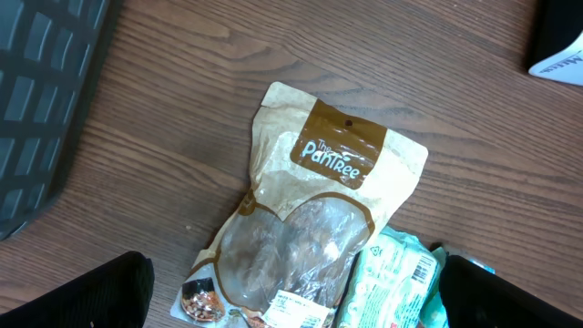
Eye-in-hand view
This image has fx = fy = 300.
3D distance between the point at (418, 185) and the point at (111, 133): 0.29 m.
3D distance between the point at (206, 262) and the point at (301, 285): 0.08 m.
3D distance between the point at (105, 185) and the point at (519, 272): 0.42 m.
